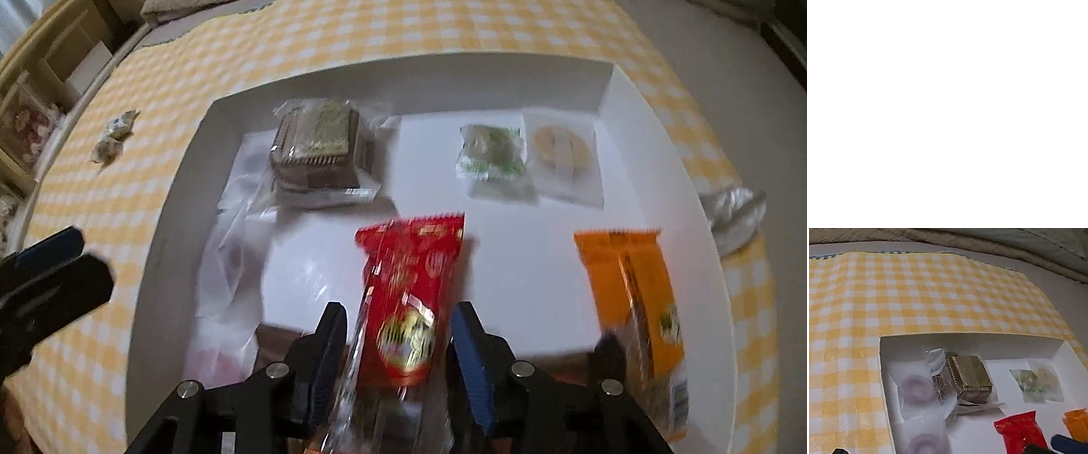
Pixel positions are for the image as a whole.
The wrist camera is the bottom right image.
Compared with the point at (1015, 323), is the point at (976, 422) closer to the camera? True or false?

True.

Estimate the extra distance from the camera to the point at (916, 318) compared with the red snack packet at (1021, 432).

112 millimetres.

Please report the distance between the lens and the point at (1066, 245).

1000 millimetres.

